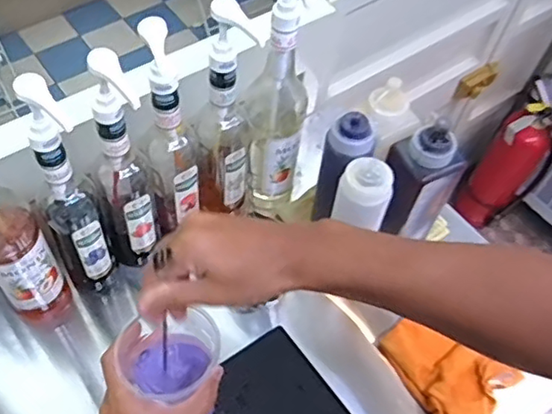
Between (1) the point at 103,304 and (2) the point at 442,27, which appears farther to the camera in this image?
(2) the point at 442,27

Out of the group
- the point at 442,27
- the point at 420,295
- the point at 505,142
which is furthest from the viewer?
the point at 505,142

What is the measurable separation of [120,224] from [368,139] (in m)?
0.35

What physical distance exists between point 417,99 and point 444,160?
84.2 centimetres

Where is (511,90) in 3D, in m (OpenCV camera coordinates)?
(0.602, -0.294, 1.579)

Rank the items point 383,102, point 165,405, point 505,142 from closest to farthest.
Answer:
point 165,405 → point 383,102 → point 505,142

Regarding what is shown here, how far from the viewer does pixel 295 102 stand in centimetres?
80.7

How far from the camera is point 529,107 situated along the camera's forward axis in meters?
1.56

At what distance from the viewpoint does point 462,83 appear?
1.45 meters

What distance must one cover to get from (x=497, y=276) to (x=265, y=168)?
0.51 meters

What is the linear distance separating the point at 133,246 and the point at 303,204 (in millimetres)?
270

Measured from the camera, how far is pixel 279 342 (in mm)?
798

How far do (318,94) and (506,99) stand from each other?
747 mm

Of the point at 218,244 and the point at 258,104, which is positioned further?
the point at 258,104

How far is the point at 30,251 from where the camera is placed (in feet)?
2.31

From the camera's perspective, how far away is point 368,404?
1.50 m

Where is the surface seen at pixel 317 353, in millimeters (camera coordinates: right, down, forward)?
(107, 384, 1502)

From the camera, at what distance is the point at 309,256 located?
0.43m

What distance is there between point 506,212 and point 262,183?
3.798 feet

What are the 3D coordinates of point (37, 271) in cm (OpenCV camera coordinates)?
(-30.6, 8.3, 72.2)

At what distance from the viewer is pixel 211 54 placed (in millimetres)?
688

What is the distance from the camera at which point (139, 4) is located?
8.219ft

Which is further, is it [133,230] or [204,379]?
[133,230]
